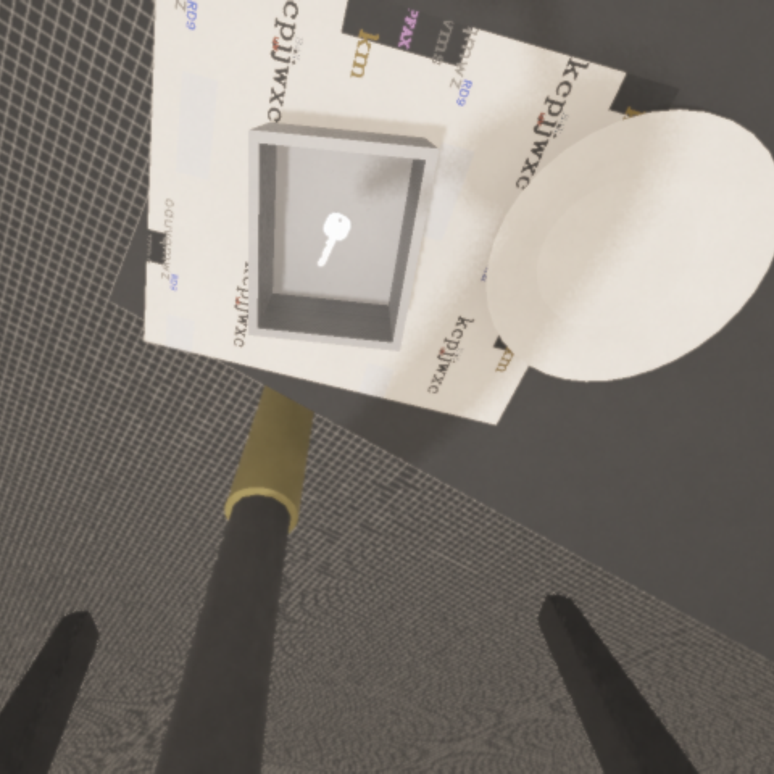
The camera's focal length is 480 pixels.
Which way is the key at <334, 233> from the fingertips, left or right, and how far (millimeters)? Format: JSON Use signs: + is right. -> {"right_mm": 21}
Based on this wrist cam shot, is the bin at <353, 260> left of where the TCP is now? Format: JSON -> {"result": false}
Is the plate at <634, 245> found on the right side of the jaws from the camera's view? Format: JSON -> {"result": true}
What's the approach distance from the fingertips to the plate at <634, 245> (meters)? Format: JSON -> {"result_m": 0.326}
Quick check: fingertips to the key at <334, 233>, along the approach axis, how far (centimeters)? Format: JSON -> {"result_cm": 34.9}
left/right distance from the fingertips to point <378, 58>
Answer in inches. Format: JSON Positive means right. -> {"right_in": 2.0}
